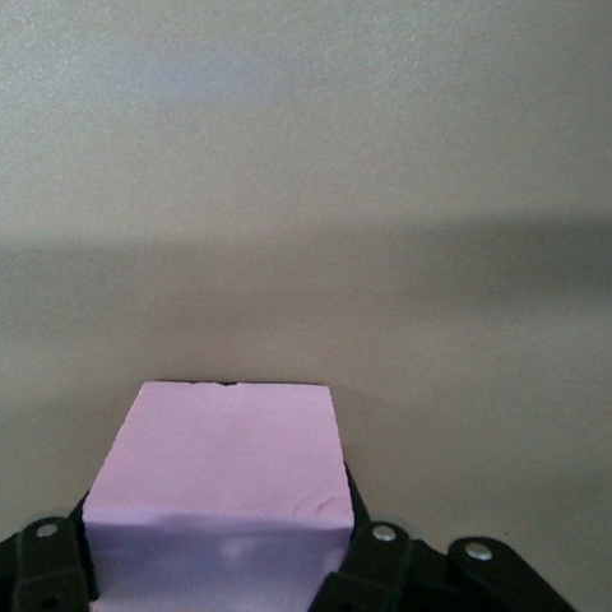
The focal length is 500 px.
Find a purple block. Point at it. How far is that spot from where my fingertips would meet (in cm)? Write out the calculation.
Where the fingertips would meet: pixel (229, 498), depth ~ 16.4 cm
Purple block: pixel (218, 509), depth ~ 11.2 cm
Ahead = object depth - fingertip depth = 11.2 - 16.4 = -5.2 cm
Right of the fingertips ~ 0.1 cm
Down from the fingertips ~ -1.7 cm
Total distance = sqrt(ahead**2 + right**2 + down**2) = sqrt((-5.2)**2 + 0.1**2 + (-1.7)**2) = 5.5 cm
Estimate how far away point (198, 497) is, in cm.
11.4
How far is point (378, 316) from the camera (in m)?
0.16
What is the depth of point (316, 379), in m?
0.17
